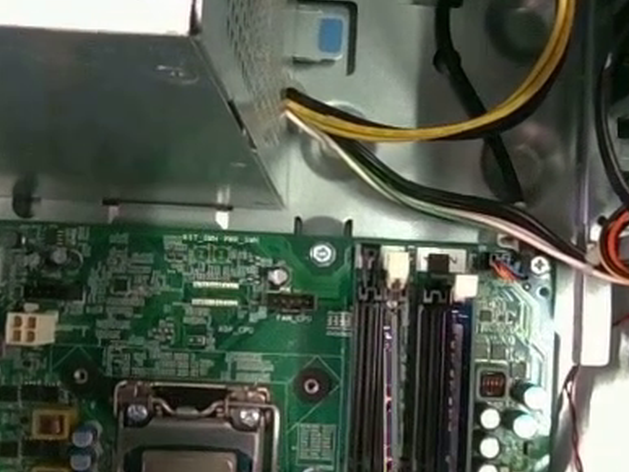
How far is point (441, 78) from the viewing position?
22.9 centimetres

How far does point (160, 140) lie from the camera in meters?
0.13

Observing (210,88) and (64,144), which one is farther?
(64,144)

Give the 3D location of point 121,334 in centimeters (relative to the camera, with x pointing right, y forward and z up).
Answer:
(-6.3, 21.2, -3.2)

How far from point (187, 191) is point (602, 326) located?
0.14m

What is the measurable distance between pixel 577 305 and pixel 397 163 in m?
0.08

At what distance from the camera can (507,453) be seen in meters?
0.20

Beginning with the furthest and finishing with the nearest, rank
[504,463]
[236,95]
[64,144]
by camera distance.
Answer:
1. [504,463]
2. [64,144]
3. [236,95]

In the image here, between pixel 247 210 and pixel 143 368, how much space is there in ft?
0.20

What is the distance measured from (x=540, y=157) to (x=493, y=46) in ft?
0.14

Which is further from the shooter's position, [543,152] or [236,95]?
[543,152]

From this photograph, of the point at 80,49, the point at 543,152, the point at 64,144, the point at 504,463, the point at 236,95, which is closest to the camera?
the point at 80,49

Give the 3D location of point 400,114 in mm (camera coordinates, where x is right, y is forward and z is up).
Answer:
(30, 229, 42)

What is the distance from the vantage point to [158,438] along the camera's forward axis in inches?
8.02

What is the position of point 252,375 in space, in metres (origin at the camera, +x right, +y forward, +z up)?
(-0.020, 0.211, -0.046)

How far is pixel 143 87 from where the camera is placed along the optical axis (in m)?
0.10

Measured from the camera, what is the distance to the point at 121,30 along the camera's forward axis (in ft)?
0.25

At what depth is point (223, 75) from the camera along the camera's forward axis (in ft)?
0.30

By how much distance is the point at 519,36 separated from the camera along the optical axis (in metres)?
0.23

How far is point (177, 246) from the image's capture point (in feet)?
0.71

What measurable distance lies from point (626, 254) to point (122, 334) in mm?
160

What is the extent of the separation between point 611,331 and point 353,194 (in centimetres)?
10.5
